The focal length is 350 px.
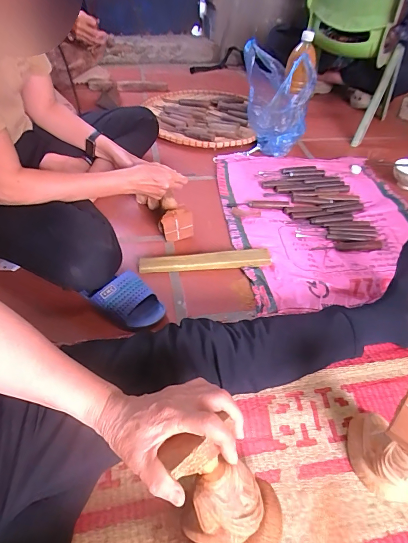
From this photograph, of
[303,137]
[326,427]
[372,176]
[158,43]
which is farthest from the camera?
[158,43]

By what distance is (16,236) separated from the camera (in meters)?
0.62

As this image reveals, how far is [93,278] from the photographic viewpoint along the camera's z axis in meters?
0.55

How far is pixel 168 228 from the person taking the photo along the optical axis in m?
0.76

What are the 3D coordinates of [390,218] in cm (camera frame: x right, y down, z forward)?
(46.7, -13.4, 86.7)

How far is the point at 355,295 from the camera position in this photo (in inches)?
27.38

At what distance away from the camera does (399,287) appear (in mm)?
610

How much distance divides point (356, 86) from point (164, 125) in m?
0.78

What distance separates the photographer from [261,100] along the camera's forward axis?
3.598ft

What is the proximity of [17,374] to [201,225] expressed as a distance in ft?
1.87

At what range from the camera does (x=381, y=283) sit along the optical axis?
27.93 inches

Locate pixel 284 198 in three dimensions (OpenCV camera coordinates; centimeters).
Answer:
(21.6, -19.5, 92.2)

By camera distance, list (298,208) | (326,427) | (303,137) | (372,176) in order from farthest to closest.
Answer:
(303,137), (372,176), (298,208), (326,427)

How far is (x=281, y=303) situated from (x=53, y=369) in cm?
44.3

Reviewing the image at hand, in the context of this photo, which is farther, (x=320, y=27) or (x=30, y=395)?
(x=320, y=27)

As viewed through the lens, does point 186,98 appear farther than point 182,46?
No

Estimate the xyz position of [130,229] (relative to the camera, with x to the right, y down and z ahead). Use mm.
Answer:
(-179, -102, 837)

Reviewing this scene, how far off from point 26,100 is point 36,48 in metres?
0.22

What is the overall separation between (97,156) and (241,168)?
416 mm

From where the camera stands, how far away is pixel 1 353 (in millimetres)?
344

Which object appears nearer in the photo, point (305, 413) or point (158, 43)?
point (305, 413)

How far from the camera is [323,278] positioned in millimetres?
720

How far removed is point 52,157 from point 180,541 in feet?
2.60
